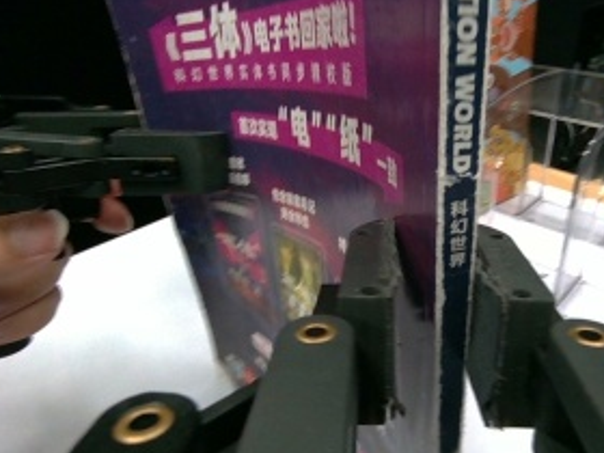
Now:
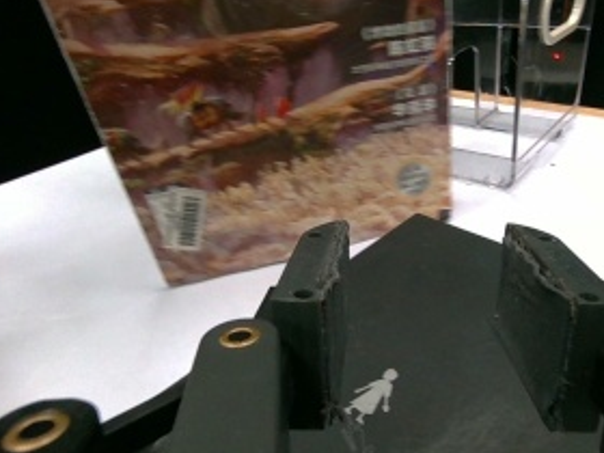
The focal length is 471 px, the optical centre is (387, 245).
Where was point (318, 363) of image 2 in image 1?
on the gripper
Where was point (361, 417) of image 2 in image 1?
out of view
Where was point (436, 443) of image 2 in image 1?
out of view
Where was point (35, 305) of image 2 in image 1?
out of view
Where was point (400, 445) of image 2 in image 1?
out of view
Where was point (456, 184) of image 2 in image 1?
hidden
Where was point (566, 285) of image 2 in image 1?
on the gripper
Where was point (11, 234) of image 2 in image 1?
[77, 343]
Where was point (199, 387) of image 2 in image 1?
on the gripper
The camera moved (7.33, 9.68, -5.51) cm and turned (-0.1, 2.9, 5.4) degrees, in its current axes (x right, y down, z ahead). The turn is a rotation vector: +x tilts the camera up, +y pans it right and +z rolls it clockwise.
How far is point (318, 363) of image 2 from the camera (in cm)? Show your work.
Match in image 1: it moves with the camera, so can't triangulate
Depth ~ 7.4 cm
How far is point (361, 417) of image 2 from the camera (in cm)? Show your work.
Match in image 1: out of view, so can't triangulate
Depth ~ 15.6 cm
